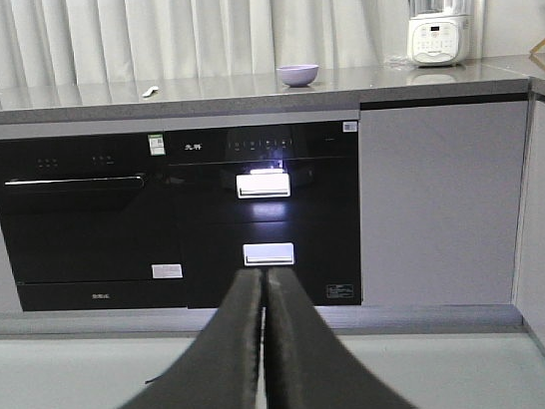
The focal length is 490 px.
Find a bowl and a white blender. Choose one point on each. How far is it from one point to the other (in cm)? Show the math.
Bowl: pixel (296, 75), depth ≈ 149.8 cm
White blender: pixel (427, 47), depth ≈ 168.6 cm
Gap across the image ≈ 47.4 cm
Depth gap = 168.6 − 149.8 = 18.8 cm
Straight-line distance = √(gap across the image² + depth gap²) = √(47.4² + 18.8²) = 51.0 cm
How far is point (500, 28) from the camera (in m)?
1.801
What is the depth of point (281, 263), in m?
1.566
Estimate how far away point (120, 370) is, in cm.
156.6
